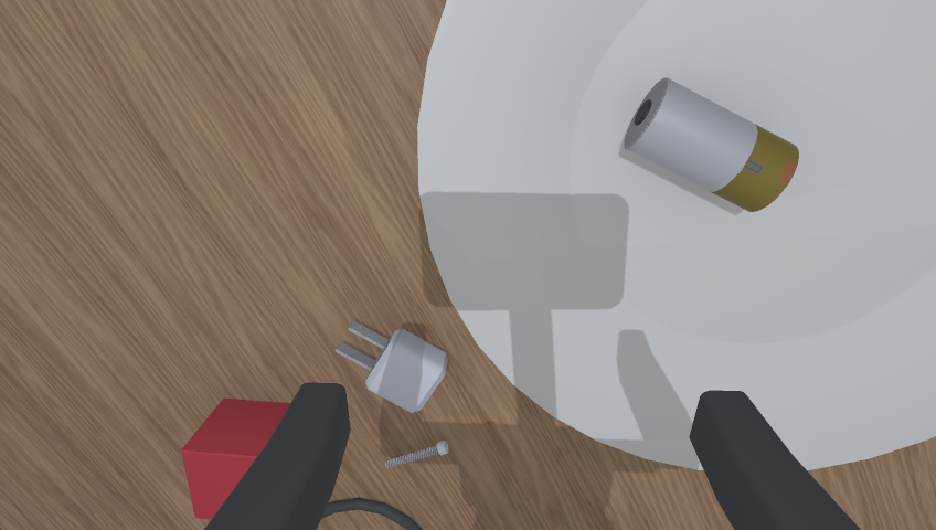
Give me the in-plane correction for aiming the gripper at the bolt.
(A) 37 millimetres to the left; 121 millimetres up (B) 37 millimetres to the left; 121 millimetres down (C) 37 millimetres to the right; 121 millimetres down (D) 37 millimetres to the right; 121 millimetres up
(B)
Current distance from fingertips to the spot at column 198, row 38?
(A) 59 millimetres (B) 184 millimetres (C) 33 millimetres (D) 104 millimetres
(B)
In the left-right direction, how far is the plate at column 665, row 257 from the fingers?
(A) 64 millimetres to the left (B) 64 millimetres to the right
(B)
